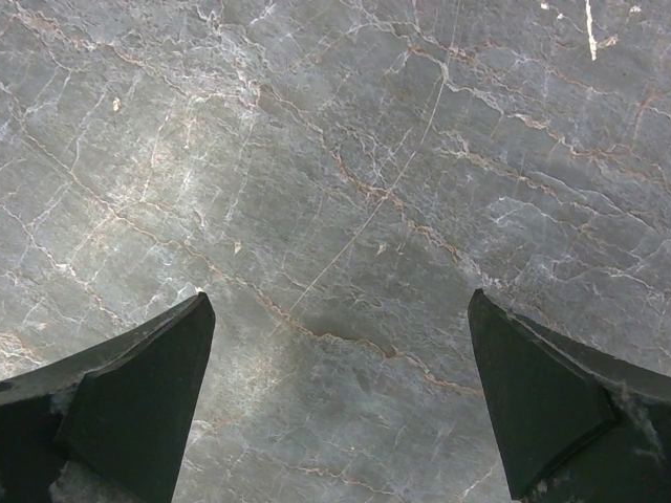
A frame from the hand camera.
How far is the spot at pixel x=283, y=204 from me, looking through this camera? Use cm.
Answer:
18.1 centimeters
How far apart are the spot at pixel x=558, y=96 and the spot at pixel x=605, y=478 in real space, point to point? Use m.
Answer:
0.148 meters
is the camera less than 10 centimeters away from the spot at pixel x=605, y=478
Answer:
yes
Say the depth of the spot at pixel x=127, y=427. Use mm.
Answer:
91 millimeters
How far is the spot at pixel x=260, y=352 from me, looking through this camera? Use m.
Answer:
0.187 meters
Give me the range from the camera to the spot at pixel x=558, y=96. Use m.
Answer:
0.174 meters
